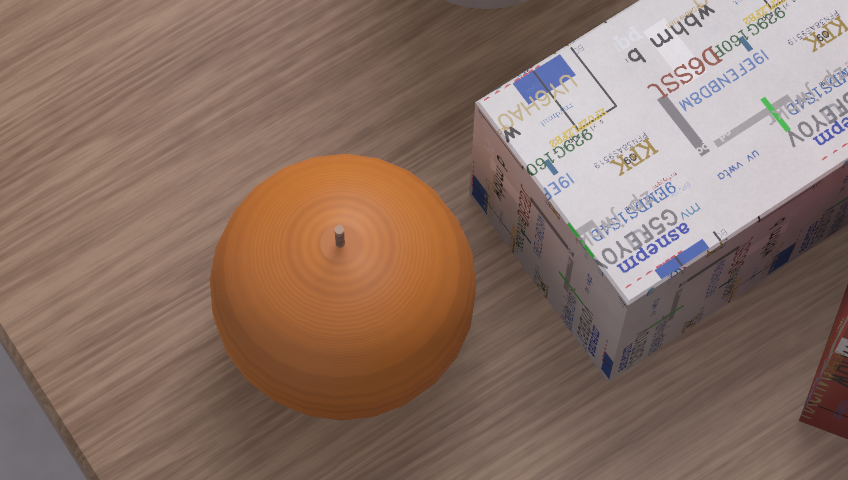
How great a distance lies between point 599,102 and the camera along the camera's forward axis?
0.659m

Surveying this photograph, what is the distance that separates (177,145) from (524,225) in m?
0.113

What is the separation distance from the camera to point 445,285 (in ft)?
2.140

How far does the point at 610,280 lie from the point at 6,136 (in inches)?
7.86

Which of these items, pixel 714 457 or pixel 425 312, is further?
pixel 714 457

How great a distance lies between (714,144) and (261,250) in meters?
0.125

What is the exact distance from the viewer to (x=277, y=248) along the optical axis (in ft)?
2.120

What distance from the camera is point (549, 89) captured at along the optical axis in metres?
0.661

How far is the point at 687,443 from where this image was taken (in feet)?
2.282

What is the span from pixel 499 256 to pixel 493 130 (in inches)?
2.61

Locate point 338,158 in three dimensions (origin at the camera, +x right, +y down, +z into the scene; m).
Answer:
(-0.023, -0.022, 0.666)

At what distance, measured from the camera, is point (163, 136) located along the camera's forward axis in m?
0.729

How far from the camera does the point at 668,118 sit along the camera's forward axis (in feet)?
2.158

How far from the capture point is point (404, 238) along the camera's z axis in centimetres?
64.8

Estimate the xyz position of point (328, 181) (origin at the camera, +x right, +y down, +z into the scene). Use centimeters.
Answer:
(-2.6, -1.6, 65.5)

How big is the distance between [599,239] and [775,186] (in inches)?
1.97

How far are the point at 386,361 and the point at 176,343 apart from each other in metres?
0.085

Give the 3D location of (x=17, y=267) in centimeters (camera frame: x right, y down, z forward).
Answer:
(-12.0, 0.8, 71.3)

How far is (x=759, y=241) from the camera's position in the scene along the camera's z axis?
669mm

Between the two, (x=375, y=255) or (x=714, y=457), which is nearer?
(x=375, y=255)
